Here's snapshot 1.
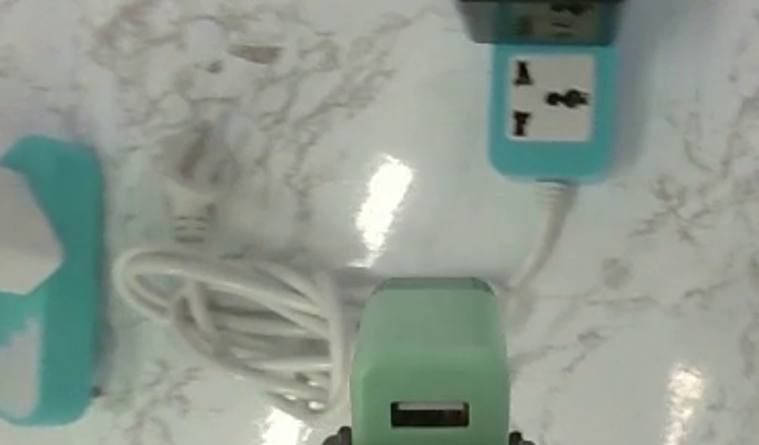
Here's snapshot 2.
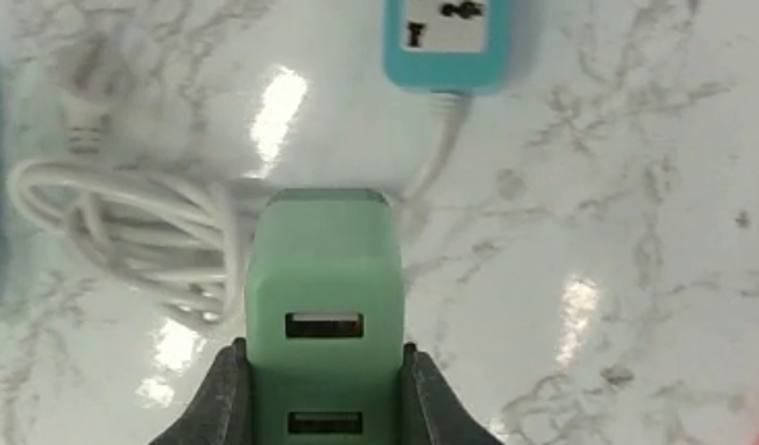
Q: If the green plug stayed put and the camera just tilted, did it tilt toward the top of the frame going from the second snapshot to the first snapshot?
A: Yes
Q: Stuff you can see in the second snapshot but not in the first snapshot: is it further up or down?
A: Down
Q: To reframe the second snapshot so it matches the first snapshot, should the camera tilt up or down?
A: Up
